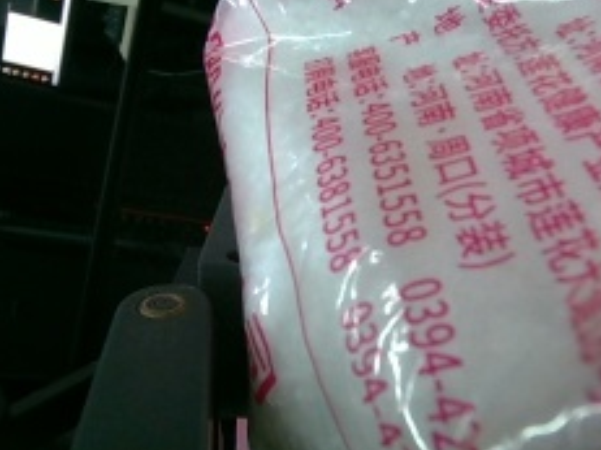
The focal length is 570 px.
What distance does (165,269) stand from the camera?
5.885 ft

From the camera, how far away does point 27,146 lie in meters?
2.05

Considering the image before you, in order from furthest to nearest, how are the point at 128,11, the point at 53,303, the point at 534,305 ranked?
1. the point at 53,303
2. the point at 128,11
3. the point at 534,305

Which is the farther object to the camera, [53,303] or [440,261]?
[53,303]

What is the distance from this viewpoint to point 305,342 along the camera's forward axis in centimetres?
7.0

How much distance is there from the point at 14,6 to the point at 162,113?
58.2cm

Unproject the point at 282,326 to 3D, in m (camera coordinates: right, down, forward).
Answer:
(-0.002, 0.013, 0.073)

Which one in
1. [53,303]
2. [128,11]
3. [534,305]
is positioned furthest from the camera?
[53,303]

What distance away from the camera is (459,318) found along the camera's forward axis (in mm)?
61

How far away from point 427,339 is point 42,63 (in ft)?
6.66

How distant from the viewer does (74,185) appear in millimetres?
2128

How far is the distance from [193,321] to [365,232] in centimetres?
2.9

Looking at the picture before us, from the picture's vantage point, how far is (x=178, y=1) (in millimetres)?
2127

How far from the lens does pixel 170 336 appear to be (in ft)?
0.25

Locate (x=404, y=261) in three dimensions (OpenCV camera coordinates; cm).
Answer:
(1.2, 0.4, 6.6)

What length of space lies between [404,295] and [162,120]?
1732 millimetres

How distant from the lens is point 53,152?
81.51 inches

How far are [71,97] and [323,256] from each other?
6.812 feet

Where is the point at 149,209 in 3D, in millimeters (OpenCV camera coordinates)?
(-478, -50, 1816)

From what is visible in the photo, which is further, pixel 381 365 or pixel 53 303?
pixel 53 303

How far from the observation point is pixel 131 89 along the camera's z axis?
3.770 feet

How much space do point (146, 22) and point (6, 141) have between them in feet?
3.82
